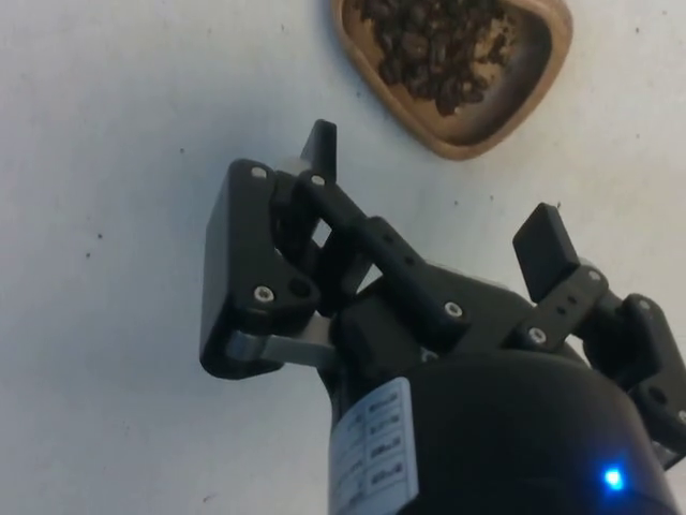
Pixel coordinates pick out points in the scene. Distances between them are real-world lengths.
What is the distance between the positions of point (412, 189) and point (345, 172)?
0.034 m

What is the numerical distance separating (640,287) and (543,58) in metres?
0.155

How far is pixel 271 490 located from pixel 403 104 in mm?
309

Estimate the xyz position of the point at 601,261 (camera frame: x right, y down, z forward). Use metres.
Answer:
(0.136, -0.004, 0.347)

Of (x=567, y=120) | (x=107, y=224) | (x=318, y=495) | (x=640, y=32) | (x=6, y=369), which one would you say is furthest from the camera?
(x=318, y=495)

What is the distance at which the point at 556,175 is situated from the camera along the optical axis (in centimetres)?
31.7

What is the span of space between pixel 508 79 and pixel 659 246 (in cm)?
13.0

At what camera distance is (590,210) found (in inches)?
12.94

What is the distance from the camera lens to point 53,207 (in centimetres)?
33.1

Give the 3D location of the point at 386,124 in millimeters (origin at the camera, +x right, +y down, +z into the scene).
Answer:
(19, -67, 301)

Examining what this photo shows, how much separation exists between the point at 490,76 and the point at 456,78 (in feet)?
0.051

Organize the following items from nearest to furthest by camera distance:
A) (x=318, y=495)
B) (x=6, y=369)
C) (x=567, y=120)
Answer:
(x=567, y=120), (x=6, y=369), (x=318, y=495)

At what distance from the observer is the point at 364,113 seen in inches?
11.75

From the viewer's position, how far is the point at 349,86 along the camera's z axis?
291 millimetres

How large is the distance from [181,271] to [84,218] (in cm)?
5.6

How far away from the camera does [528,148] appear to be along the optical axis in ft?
1.011

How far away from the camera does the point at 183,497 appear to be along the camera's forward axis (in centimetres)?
47.9

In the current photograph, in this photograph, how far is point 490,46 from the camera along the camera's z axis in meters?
0.275

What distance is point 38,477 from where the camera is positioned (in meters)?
0.467

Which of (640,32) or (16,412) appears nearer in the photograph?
(640,32)

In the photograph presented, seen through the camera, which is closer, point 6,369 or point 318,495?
point 6,369

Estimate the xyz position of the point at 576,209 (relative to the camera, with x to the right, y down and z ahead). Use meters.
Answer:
(0.116, -0.030, 0.328)

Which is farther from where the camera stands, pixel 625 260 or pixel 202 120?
pixel 625 260
